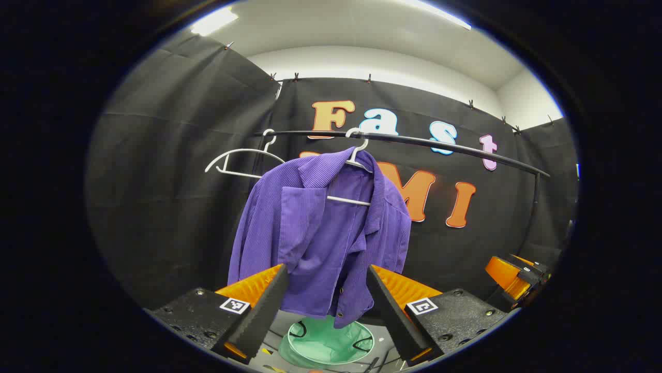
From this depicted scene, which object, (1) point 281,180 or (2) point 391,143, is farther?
(2) point 391,143

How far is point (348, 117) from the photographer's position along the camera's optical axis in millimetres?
898

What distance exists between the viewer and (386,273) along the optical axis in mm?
122

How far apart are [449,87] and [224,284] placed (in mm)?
2189

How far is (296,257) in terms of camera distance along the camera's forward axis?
13.86 inches

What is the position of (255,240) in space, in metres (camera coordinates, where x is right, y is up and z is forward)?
(-0.161, -0.125, 0.312)

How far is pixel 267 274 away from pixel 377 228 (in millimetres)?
321

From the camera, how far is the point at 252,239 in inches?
12.27

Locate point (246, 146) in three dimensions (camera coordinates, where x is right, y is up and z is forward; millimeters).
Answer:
(-492, 281, 856)

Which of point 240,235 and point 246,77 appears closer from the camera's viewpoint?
point 240,235

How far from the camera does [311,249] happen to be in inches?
16.47

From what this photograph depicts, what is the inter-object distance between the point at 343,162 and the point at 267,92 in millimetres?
1024

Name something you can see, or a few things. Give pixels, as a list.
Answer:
- purple shirt (320, 233)

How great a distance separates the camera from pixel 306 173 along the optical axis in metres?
0.34

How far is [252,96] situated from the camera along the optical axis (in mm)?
807

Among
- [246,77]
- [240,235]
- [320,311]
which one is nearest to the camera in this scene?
[240,235]

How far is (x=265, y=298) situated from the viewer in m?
0.08

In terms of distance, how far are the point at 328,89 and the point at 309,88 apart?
14.3 centimetres
